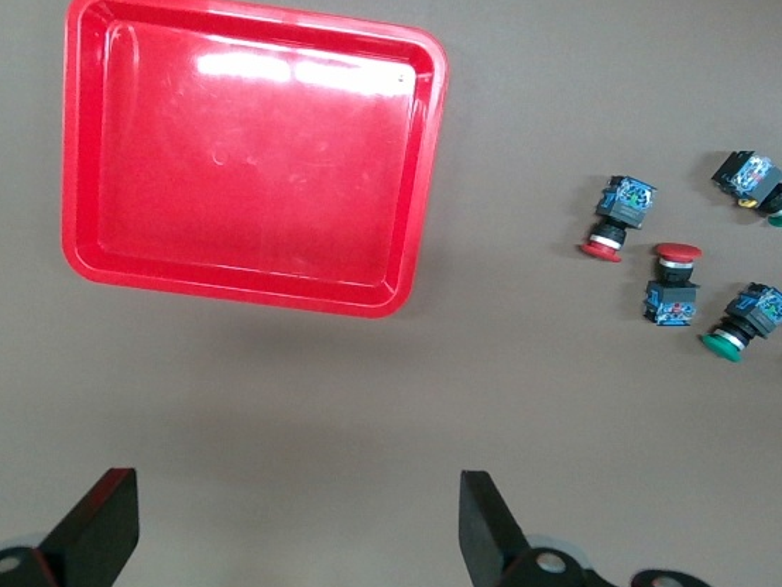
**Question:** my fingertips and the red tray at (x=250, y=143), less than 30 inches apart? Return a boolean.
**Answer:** true

